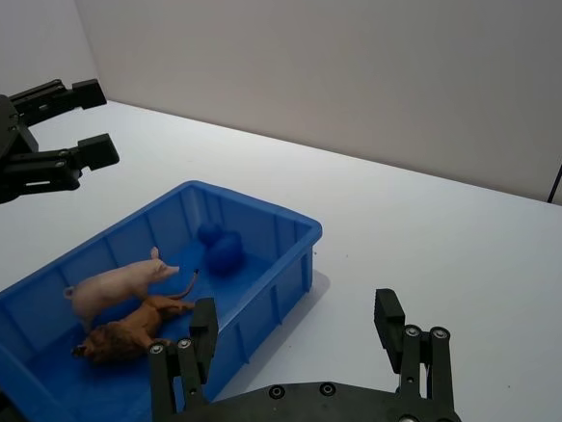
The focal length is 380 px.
1. Which is farther away in this picture, the surface at (144,177) or the pig at (120,281)?
The surface at (144,177)
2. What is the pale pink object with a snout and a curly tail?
It is a toy pig.
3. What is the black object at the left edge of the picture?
It is a robot gripper with two fingers.
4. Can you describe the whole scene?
A blue plastic bin holding a toy pig, a toy lion and a rounded blue item sits on a white surface in front of a plain pale wall. Black gripper fingers show at the bottom of the view, and another black gripper reaches in from the left.
